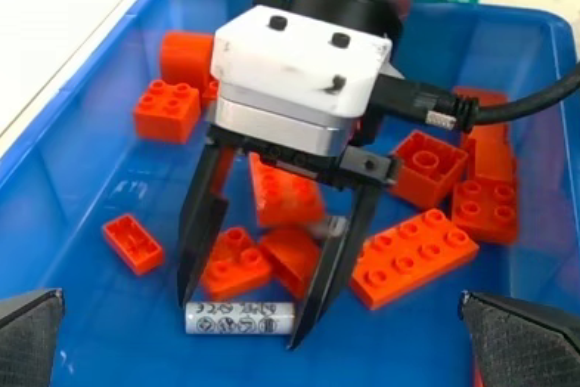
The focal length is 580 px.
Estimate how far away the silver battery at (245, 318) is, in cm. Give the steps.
Physical span ≈ 4.5 cm
Endpoints: (185, 318), (294, 318)
Span in the image = 294 - 185 = 109 px
Depth = focal length · physical span / span in the image = 580 · 4.5 / 109 = 23.9 cm
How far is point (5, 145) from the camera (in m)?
0.337
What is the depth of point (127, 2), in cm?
45.3
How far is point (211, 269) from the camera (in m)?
0.254
